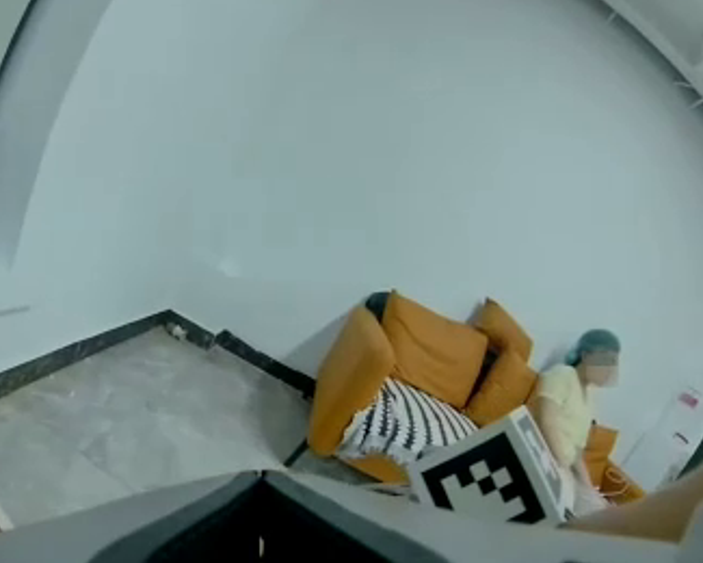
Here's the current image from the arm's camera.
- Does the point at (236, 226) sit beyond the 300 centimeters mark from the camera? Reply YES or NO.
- NO
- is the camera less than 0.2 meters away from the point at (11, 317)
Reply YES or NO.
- NO
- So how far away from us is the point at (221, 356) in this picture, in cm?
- around 147.6 centimeters
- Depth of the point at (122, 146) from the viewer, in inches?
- around 25.4 inches
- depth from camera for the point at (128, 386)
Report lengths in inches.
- around 34.5 inches
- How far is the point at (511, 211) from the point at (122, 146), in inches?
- around 62.6 inches
